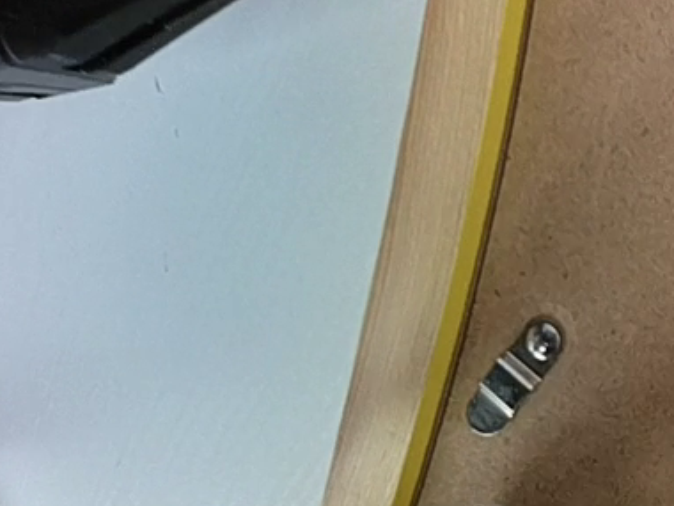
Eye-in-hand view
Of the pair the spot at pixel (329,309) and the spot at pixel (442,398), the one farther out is the spot at pixel (329,309).
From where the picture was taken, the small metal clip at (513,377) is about 10.0 cm away.
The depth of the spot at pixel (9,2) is 6.3 cm.
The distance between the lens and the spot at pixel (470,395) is 10.4 cm.
